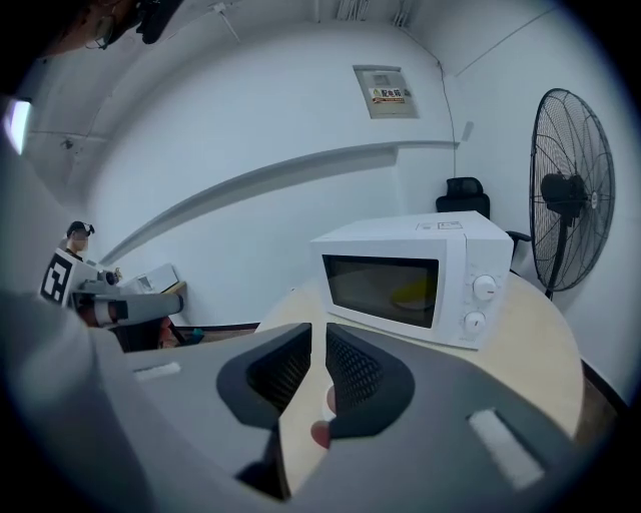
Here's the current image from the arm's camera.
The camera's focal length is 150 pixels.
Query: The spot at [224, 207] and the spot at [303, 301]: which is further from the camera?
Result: spot at [224, 207]
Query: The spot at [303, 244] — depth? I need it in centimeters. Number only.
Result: 129.3
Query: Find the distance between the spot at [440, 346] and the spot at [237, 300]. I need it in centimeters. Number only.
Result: 168.3
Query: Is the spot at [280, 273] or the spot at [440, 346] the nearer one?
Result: spot at [440, 346]
